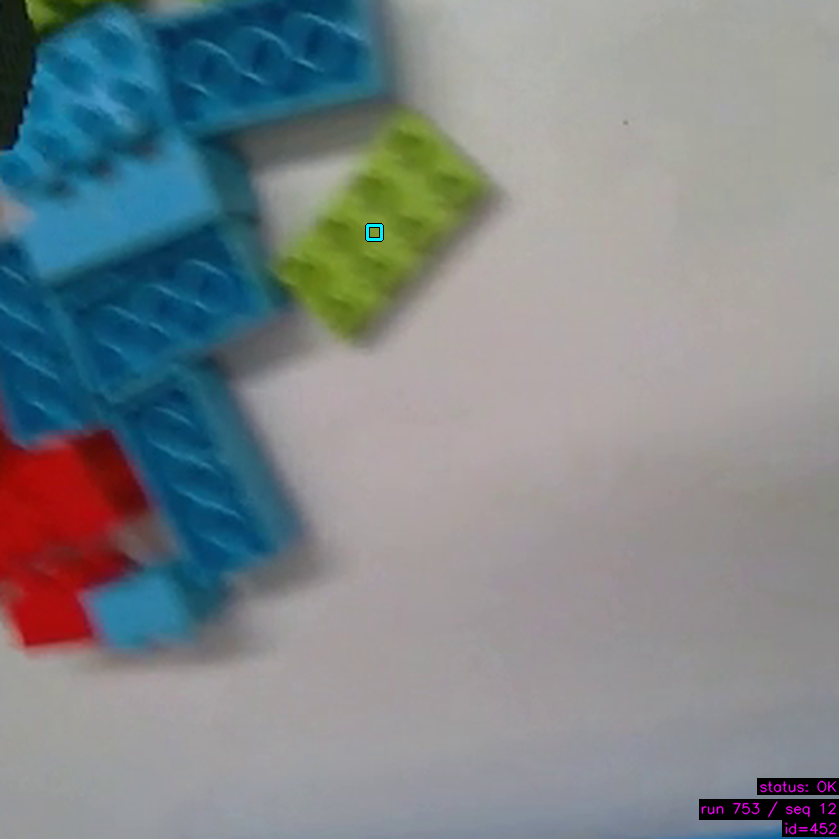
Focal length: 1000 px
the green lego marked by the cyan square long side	2.6 inches
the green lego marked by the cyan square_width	1.4 inches
